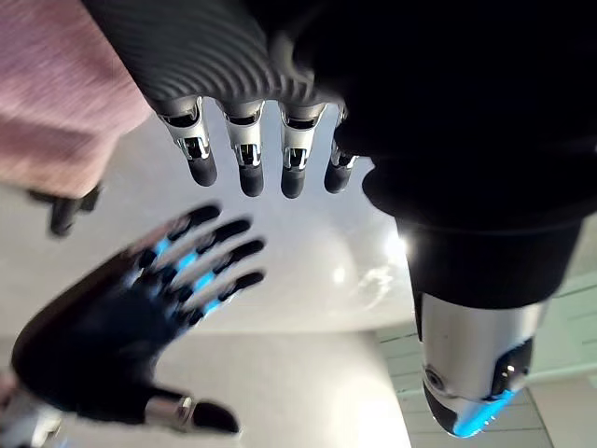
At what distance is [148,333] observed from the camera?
221 millimetres

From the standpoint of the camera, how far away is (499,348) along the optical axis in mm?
96

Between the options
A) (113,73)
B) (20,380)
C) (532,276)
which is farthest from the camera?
(20,380)

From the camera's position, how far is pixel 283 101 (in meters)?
0.09

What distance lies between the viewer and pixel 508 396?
0.12 m

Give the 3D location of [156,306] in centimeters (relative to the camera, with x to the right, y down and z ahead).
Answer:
(-11.9, 5.9, 22.4)

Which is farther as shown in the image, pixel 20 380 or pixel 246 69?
pixel 20 380

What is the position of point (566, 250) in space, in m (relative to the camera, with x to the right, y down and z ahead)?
(0.056, 0.004, 0.061)

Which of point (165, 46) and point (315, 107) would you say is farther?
point (315, 107)

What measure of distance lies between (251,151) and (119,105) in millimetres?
71

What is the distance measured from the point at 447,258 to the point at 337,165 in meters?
0.10

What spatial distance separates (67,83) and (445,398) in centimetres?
23.2

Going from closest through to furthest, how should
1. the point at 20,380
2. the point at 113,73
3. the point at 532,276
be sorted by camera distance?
the point at 532,276, the point at 113,73, the point at 20,380

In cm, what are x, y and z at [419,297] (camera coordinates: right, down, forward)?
(3.6, 2.1, 9.0)

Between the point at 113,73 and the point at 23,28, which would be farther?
the point at 113,73

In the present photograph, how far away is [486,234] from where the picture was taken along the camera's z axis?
58 mm

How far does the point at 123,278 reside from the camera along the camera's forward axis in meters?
0.20

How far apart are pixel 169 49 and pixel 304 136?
84 mm

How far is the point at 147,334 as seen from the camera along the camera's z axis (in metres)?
0.22

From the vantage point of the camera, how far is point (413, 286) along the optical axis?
0.09m

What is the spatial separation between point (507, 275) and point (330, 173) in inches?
4.93

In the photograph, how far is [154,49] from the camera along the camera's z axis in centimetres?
7.1
